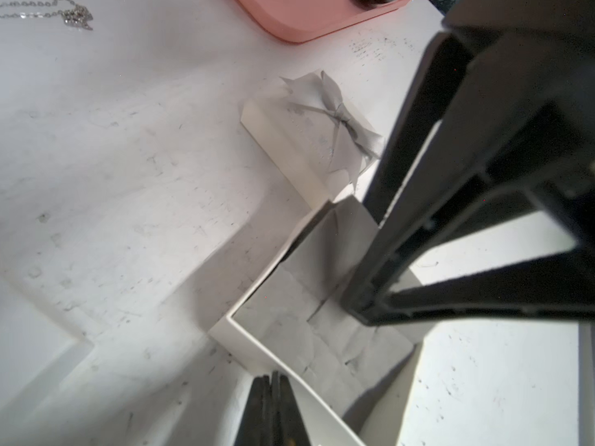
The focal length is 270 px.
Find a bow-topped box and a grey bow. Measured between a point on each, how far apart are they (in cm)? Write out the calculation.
Bow-topped box: at (320, 140), depth ~ 16.2 cm
Grey bow: at (315, 94), depth ~ 17.2 cm
Difference across the image ~ 3.0 cm
Depth difference = 17.2 - 16.2 = 1.0 cm
Distance = sqrt(difference across the image**2 + depth difference**2) = sqrt(3.0**2 + 1.0**2) = 3.2 cm
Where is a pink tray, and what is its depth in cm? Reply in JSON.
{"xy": [298, 16], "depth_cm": 24.0}
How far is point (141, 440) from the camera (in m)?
0.097
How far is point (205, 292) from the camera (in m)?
0.123
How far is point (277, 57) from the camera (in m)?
0.211
